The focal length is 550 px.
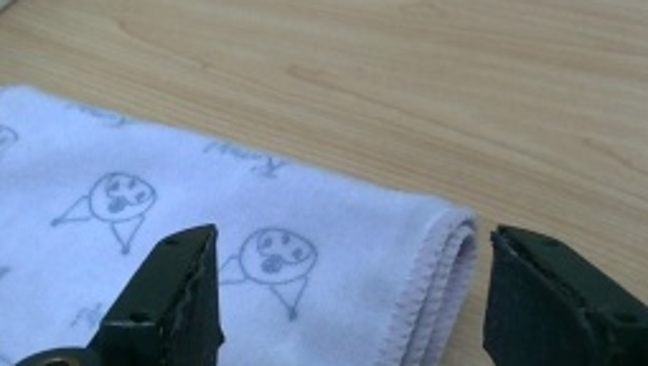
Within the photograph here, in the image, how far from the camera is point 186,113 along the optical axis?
0.716 ft

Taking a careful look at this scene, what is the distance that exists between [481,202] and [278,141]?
76 mm

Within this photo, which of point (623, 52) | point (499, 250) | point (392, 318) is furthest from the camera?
point (623, 52)

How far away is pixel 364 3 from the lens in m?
0.26

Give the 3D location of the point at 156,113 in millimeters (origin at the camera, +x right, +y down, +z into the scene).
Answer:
(-67, -27, 219)

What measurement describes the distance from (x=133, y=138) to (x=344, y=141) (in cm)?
7.5

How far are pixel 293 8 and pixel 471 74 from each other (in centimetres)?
8.8

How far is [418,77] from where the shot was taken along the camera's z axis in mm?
224

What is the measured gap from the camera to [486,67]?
226 millimetres

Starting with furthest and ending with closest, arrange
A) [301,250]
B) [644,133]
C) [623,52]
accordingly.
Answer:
[623,52], [644,133], [301,250]

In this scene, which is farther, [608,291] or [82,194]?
[82,194]

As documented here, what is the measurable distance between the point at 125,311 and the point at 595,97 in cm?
19.6

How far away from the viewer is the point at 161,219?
0.15m

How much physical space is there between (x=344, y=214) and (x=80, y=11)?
197 mm

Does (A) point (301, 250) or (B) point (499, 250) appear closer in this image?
(B) point (499, 250)

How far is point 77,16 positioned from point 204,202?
165mm

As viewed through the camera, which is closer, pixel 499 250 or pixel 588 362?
pixel 588 362

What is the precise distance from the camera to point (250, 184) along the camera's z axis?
0.500 ft

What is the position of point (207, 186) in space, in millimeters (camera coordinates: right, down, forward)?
(-33, 1, 155)

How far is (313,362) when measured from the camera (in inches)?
4.62

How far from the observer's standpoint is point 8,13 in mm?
271

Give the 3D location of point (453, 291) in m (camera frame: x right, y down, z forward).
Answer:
(0.031, 0.026, 0.132)

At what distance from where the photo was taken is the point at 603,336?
2.72 inches
